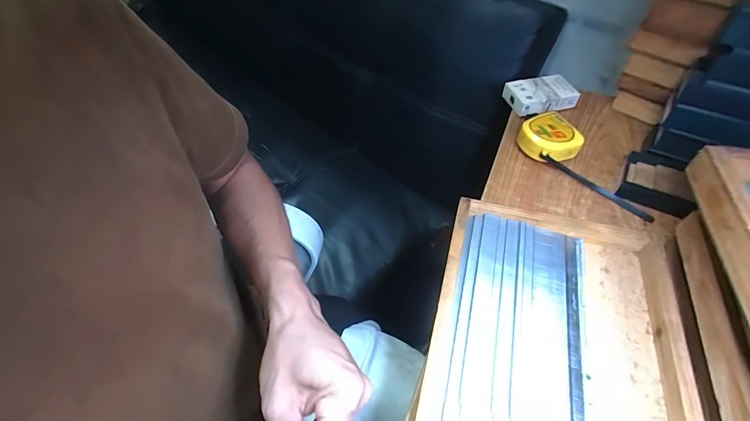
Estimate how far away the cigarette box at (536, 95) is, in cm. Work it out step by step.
Opposite edges: (504, 101), (575, 89)
Real size ≈ 10.8 cm
Size in pixels = √((575 - 504)² + (101 - 89)²) = 72 px
Focal length ≈ 350 px
Distance = focal length · real size / size in pixels = 350 · 10.8 / 72 = 52.5 cm
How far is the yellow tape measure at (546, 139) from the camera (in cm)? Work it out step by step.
Opposite edges: (516, 138), (585, 138)
Real size ≈ 8.9 cm
Size in pixels = 585 - 516 = 69 px
Distance = focal length · real size / size in pixels = 350 · 8.9 / 69 = 45.1 cm
